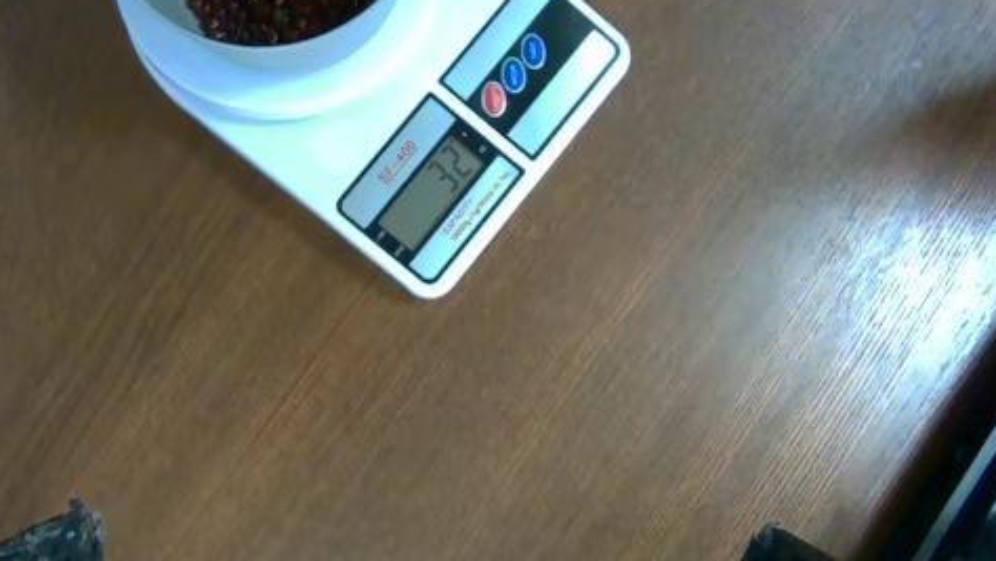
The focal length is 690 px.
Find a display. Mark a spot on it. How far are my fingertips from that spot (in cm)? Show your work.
Where the fingertips would meet: pixel (425, 560), depth ~ 9.5 cm
Display: pixel (446, 177), depth ~ 30.3 cm
Forward = object depth - fingertip depth = 30.3 - 9.5 = 20.8 cm
Right of the fingertips ~ 0.7 cm
Down from the fingertips ~ -9.6 cm
Distance = sqrt(forward**2 + right**2 + down**2) = sqrt(20.8**2 + 0.7**2 + (-9.6)**2) = 22.9 cm
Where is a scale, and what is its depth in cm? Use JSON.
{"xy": [410, 137], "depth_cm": 30.2}
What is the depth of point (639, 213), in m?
0.32
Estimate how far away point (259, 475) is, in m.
0.31
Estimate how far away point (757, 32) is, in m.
0.33
